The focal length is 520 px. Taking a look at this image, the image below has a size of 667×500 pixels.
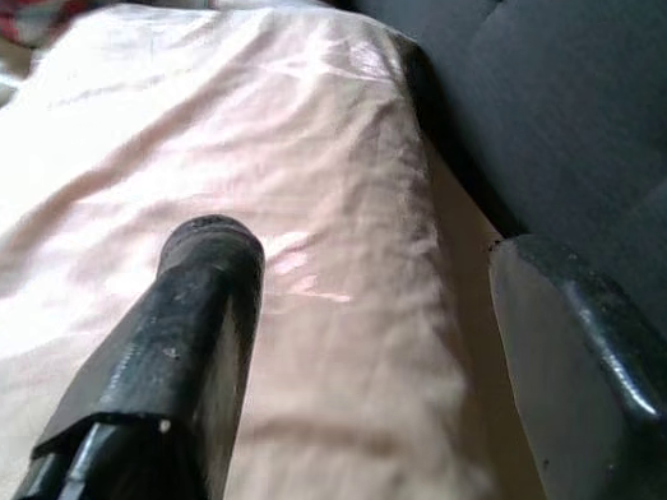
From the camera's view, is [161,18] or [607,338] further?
[161,18]

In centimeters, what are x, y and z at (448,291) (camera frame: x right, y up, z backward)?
(7.0, -2.6, -30.3)

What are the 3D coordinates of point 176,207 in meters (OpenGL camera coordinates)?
(-0.098, 0.027, -0.323)

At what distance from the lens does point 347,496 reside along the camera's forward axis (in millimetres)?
199

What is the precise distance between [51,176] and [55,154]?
2.6 cm

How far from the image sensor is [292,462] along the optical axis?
0.689 ft

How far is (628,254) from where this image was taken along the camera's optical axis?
363mm

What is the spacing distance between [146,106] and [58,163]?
3.48 inches

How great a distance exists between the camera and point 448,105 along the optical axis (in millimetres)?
568

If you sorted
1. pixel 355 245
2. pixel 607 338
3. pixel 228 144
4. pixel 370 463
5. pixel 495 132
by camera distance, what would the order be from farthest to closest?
pixel 495 132, pixel 228 144, pixel 355 245, pixel 370 463, pixel 607 338

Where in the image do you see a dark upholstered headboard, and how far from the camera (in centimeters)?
(611,88), 35.7 centimeters

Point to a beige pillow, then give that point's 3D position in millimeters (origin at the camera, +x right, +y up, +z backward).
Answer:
(203,202), at (-83, 30, -328)

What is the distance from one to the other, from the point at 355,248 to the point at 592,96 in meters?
0.23

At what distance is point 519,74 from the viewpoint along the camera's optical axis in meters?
0.45

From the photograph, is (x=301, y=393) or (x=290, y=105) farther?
(x=290, y=105)

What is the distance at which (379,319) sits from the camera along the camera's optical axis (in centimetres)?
26.5

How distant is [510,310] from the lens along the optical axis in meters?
0.09

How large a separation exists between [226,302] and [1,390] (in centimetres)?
21.7

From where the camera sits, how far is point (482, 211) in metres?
0.54
